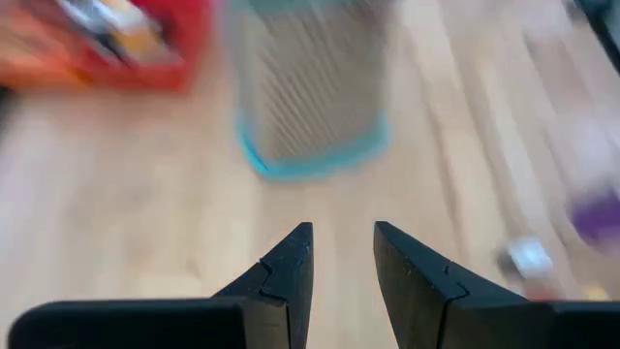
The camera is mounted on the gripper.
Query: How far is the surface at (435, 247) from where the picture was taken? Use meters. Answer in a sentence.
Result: Along the camera's viewing axis, the surface at (435, 247) is 0.283 m out.
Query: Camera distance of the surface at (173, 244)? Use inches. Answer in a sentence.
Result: From where the picture was taken, the surface at (173, 244) is about 11.4 in away.
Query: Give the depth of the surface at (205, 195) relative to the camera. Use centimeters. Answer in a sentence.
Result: The distance between the lens and the surface at (205, 195) is 31.2 cm.
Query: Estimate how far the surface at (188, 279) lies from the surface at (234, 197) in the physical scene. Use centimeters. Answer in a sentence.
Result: The actual distance between the surface at (234, 197) and the surface at (188, 279) is close to 8.5 cm.
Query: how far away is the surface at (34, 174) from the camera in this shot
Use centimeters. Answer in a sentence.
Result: The surface at (34, 174) lies at roughly 32.6 cm from the camera.
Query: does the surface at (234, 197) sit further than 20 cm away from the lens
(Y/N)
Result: Y
